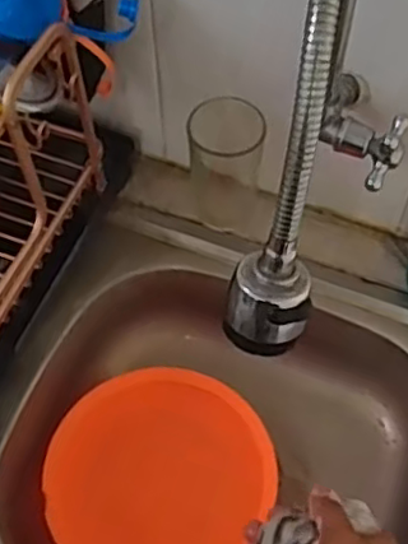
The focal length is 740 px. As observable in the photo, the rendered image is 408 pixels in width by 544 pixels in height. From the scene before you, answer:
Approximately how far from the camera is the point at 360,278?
2.344 feet

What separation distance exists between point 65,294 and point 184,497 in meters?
0.219

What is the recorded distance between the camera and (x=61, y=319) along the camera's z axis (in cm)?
69.3

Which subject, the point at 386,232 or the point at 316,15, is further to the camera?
the point at 386,232

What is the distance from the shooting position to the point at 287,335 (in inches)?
17.27

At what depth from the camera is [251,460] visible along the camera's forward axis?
702mm

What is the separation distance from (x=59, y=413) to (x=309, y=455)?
10.08 inches

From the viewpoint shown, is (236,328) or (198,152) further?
(198,152)

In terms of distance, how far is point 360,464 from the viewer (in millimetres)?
733

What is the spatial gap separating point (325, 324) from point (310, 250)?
3.06 inches

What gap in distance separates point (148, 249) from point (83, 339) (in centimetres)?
10.7

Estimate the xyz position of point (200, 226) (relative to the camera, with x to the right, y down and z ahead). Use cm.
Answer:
(-0.3, -4.6, 74.7)

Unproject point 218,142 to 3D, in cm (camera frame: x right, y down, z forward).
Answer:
(1.3, -11.8, 67.3)

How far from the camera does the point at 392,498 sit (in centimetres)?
68.3

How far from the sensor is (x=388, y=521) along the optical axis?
2.222 ft

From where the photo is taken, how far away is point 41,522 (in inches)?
25.98

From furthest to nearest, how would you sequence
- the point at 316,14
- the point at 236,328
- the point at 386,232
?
1. the point at 386,232
2. the point at 236,328
3. the point at 316,14

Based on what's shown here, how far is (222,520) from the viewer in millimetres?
681

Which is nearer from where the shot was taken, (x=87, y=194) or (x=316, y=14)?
(x=316, y=14)

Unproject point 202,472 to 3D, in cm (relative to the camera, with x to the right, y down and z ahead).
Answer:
(-0.2, 18.9, 70.2)

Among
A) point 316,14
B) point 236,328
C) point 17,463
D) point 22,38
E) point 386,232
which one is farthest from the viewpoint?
point 386,232

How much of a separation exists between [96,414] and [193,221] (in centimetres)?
21.2

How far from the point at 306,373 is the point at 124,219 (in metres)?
0.244
